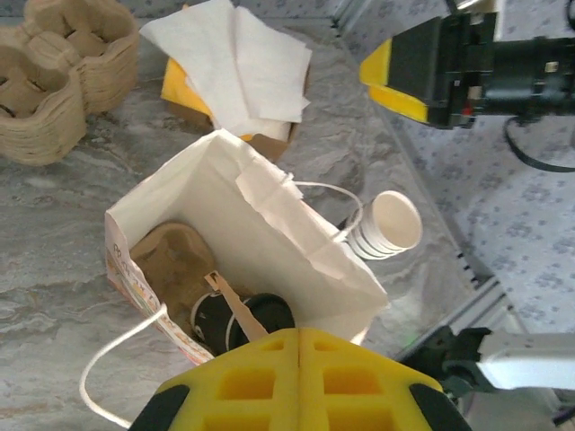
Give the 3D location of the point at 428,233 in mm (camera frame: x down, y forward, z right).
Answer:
(36, 747, 289)

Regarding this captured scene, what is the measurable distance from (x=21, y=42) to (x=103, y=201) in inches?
7.91

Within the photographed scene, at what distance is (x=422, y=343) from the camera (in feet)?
2.09

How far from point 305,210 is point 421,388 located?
24.2 centimetres

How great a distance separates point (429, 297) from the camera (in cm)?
68.4

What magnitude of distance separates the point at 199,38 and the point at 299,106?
19.9cm

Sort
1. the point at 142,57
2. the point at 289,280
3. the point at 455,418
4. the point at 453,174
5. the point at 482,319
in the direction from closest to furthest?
the point at 455,418
the point at 289,280
the point at 142,57
the point at 482,319
the point at 453,174

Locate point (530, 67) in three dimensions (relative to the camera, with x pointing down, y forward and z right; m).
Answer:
(-0.108, 0.254, 0.174)

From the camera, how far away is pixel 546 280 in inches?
27.95

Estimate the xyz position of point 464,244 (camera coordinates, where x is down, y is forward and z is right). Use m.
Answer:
(0.068, 0.835, 0.412)

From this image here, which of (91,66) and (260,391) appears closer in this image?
(260,391)

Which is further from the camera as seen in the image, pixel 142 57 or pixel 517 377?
pixel 142 57

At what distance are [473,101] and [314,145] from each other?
43.9 centimetres

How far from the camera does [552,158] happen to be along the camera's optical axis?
642 mm

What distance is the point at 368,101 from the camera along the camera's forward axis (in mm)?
817

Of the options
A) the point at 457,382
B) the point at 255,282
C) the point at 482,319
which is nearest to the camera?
the point at 255,282

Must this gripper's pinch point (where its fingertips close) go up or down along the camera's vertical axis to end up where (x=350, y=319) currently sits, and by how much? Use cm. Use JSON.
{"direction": "down", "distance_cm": 5.9}

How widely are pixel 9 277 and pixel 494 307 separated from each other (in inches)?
33.61

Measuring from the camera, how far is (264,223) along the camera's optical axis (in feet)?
1.12

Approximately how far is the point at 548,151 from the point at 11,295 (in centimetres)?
85.9

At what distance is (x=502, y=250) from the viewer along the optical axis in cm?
76.7

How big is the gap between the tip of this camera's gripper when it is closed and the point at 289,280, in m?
0.29

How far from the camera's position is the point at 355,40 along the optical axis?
0.91 m

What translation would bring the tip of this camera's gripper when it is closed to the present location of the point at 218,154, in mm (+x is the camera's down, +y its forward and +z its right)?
(-89, 216, -65)

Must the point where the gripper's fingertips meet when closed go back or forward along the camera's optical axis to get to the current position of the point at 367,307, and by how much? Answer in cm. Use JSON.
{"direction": "forward", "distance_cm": 21.5}

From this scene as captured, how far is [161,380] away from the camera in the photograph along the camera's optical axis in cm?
43.8

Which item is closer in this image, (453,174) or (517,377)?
(517,377)
